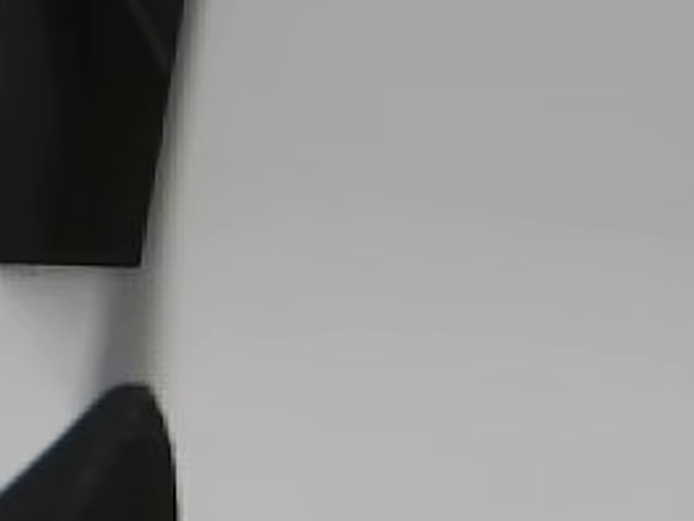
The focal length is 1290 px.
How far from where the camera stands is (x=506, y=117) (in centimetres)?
44.3

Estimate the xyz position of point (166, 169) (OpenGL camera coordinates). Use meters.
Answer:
(-0.059, 0.030, -0.430)

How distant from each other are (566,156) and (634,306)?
0.204 feet

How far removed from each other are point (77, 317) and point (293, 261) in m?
0.067

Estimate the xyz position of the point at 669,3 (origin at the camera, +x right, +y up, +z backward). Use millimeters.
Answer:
(121, 97, -475)

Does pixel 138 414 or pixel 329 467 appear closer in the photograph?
pixel 138 414

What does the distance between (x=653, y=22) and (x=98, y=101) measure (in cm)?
20.2

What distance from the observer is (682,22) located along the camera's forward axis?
470 millimetres

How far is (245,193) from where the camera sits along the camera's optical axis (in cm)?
42.5

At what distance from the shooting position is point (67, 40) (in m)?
0.419

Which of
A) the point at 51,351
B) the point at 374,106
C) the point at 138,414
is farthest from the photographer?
the point at 374,106

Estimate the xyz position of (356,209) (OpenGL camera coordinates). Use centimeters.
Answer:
(0.3, 1.7, -42.1)

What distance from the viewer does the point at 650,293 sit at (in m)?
0.402

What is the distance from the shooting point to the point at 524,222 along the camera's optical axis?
418 millimetres

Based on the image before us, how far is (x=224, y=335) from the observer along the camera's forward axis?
15.53 inches

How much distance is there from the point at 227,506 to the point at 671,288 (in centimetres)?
15.3

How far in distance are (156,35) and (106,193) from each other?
0.197ft

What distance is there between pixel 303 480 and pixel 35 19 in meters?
0.155

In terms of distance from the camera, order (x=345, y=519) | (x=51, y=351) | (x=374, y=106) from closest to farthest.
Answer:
(x=345, y=519)
(x=51, y=351)
(x=374, y=106)

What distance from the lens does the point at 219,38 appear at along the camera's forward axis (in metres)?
0.464

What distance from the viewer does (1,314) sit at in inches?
15.73

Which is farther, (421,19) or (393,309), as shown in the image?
(421,19)

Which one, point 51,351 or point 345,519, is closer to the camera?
point 345,519
